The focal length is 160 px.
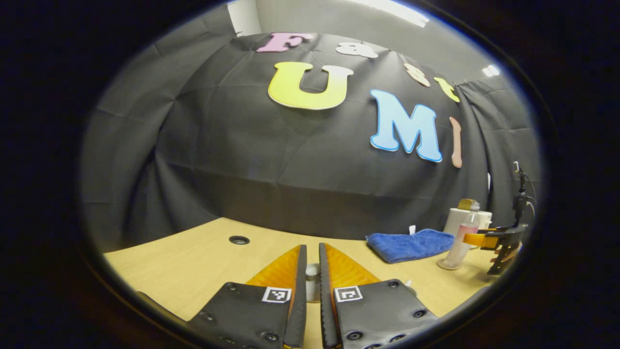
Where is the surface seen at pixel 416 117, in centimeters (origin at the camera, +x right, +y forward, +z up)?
(48.3, 52.5, 31.2)

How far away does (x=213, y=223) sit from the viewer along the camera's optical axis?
452 millimetres

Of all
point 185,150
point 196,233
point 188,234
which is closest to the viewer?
point 188,234

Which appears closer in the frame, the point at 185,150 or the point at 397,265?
the point at 397,265

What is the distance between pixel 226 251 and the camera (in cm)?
29.6

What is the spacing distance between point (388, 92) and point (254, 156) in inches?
26.37

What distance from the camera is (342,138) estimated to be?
1.730 ft

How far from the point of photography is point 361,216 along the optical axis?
1.720 feet

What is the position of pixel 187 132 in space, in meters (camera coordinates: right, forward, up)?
(-0.515, 0.470, 0.220)

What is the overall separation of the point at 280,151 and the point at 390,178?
417 mm

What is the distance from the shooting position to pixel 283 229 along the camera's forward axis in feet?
1.749

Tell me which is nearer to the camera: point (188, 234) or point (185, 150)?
point (188, 234)

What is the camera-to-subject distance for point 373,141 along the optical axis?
52.7 centimetres

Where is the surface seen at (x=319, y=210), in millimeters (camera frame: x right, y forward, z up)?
(34, 522, -127)

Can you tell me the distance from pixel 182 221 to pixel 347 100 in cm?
89.8

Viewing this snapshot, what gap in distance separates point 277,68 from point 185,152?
0.589 meters

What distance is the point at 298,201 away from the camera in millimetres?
518

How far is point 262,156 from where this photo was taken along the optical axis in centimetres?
50.9

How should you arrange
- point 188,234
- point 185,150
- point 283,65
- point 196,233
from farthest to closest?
point 283,65 > point 185,150 > point 196,233 > point 188,234

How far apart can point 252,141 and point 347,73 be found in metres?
0.554

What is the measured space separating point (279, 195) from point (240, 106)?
423 mm

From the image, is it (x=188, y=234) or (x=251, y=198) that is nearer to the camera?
(x=188, y=234)

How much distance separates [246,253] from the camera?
1.042 ft
